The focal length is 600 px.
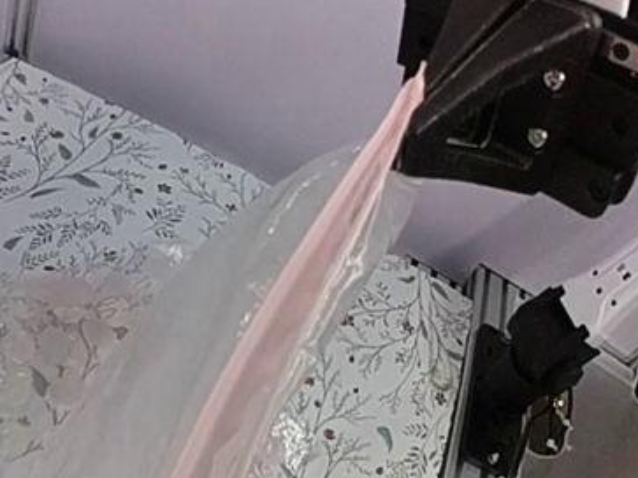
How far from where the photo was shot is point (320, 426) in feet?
1.700

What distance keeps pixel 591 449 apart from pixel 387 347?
290mm

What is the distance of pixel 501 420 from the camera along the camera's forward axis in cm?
59.3

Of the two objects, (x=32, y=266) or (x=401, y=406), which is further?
(x=401, y=406)

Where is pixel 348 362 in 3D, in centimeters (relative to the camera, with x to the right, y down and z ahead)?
(3.0, 12.2, 58.4)

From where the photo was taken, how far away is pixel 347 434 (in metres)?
0.522

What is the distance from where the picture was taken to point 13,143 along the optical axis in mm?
618

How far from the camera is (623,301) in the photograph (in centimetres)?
49.6

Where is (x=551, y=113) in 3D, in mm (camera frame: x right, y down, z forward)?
(75, -41, 181)

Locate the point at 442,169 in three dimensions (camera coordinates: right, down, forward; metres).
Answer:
(0.034, -0.020, 0.165)

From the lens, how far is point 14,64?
2.386 ft

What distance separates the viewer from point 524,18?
0.169m

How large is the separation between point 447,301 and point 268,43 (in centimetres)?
38.1

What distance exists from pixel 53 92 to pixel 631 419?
88.0 centimetres

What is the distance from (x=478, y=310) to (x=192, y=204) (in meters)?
0.372

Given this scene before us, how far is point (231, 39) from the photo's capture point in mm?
714

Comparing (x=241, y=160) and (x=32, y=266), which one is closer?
(x=32, y=266)

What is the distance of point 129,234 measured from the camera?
58.9cm

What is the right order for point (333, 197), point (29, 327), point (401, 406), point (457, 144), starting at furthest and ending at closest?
point (401, 406) > point (29, 327) > point (457, 144) > point (333, 197)

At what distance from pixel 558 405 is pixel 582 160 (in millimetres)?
544

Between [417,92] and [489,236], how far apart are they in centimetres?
66.4

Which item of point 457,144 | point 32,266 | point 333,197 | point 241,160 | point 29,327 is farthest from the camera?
point 241,160

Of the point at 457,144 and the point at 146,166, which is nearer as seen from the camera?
the point at 457,144
